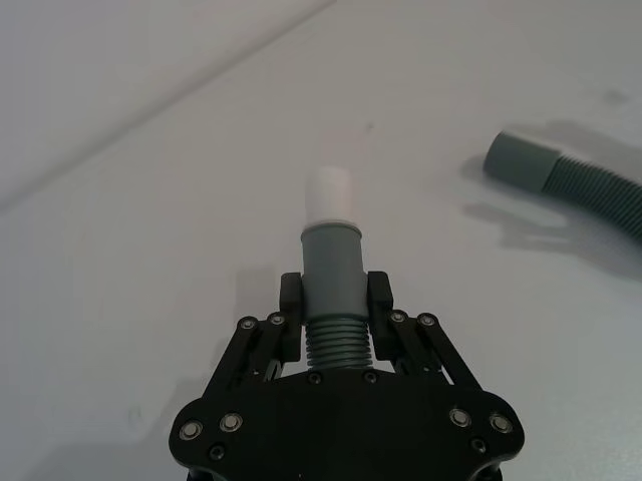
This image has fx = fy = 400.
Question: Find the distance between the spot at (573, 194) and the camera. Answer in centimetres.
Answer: 22.3 cm.

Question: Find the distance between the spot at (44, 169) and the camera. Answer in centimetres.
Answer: 27.5 cm.

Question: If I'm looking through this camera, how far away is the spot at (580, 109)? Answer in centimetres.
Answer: 28.3 cm.

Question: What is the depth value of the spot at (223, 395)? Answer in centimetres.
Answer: 10.7 cm.

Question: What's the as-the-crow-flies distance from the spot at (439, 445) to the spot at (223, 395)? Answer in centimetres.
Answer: 5.7 cm.

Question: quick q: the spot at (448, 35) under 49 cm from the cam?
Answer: Yes.

